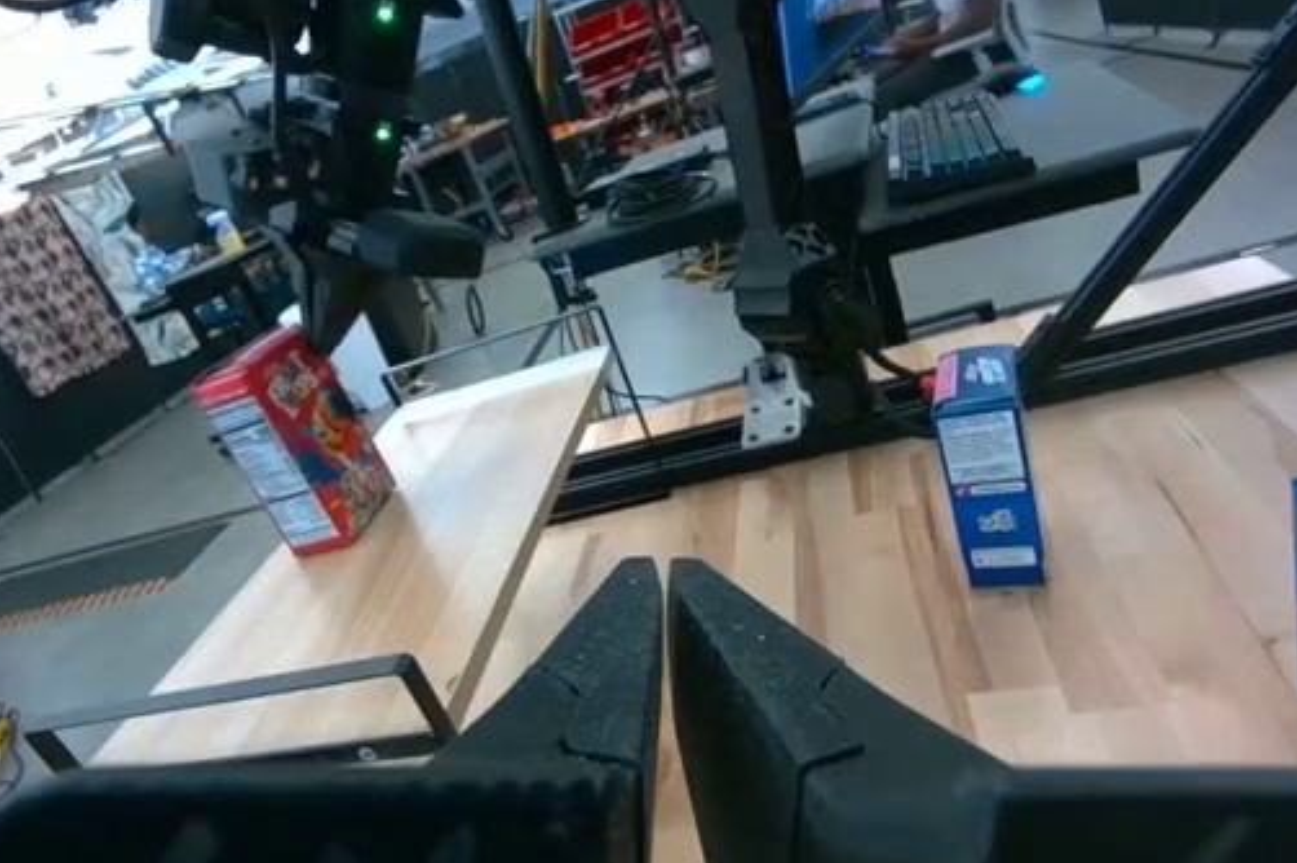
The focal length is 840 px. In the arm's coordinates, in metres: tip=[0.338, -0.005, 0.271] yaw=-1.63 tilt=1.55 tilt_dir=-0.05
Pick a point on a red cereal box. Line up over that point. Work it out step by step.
Red cereal box: at (293, 440)
Going straight down, the gripper lands: below the image
Offset right in the image ≈ -0.207 m
Offset up in the image ≈ 0.350 m
Image right, in the arm's axes = (cos(yaw), sin(yaw)) = (cos(-1.63), sin(-1.63)) = (-0.059, -0.998)
Image up, in the arm's axes = (-sin(yaw), cos(yaw)) = (0.998, -0.059)
Move = offset right × image right + offset up × image up = -0.207 × (-0.059, -0.998) + 0.350 × (0.998, -0.059) = (0.362, 0.186) m
New position = tip + move = (0.338, -0.005) + (0.362, 0.186) = (0.700, 0.181) m
Distance to move = √(0.362² + 0.186²) = 0.407 m
Lined up already (within 0.02 m)? 0.407 ≥ 0.02, so no
